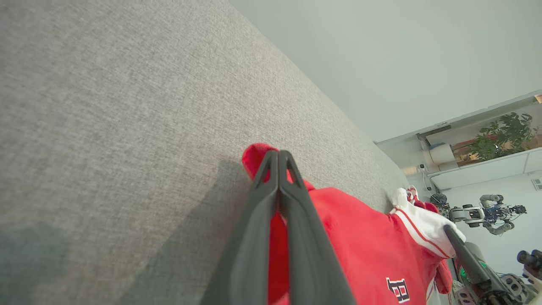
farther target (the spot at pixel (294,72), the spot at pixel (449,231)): the spot at pixel (449,231)
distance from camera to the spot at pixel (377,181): 32.5 centimeters
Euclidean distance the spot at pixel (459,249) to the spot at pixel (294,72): 33.5 centimeters
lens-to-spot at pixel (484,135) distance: 309.1 centimeters
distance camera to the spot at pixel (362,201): 24.9 centimeters
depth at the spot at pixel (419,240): 29.5 centimeters
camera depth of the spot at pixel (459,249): 27.8 centimeters
